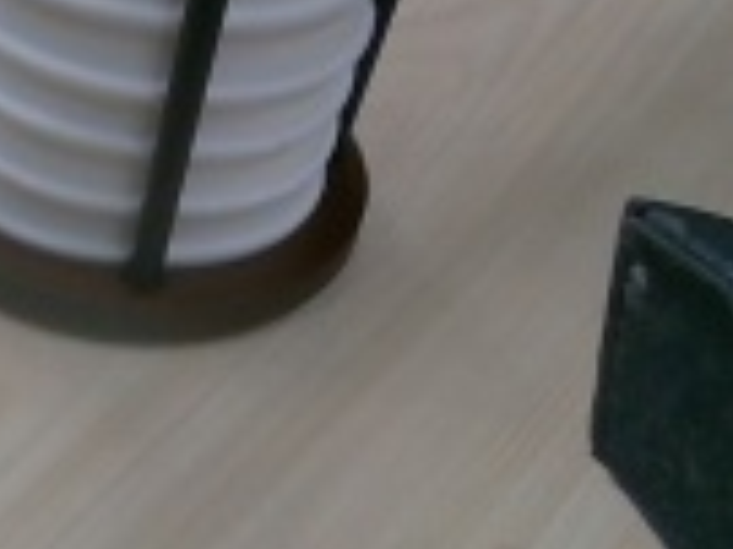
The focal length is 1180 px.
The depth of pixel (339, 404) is 23.4cm.
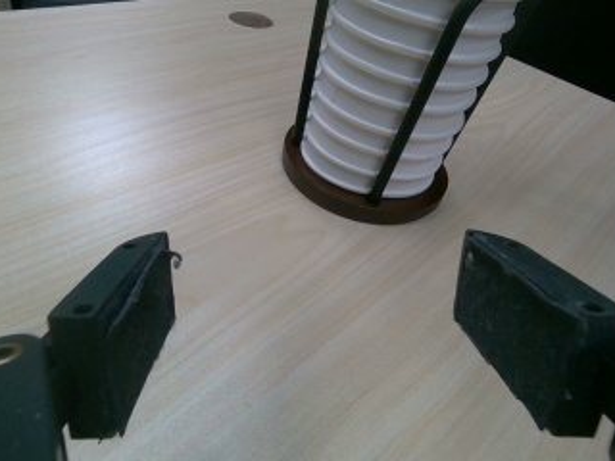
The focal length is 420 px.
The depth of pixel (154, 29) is 38.2cm.
